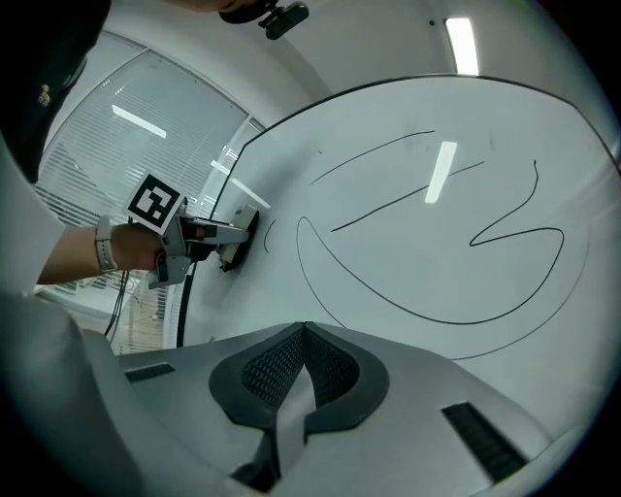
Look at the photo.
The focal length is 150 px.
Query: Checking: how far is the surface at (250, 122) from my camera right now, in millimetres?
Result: Maybe 991 millimetres.
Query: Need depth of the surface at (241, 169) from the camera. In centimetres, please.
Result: Looks like 44.7 centimetres.
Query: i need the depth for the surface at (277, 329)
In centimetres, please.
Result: Roughly 9.0 centimetres.
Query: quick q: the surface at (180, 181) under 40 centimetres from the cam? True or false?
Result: false
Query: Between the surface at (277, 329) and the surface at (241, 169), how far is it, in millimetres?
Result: About 528 millimetres.
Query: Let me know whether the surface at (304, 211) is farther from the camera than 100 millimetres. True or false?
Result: true
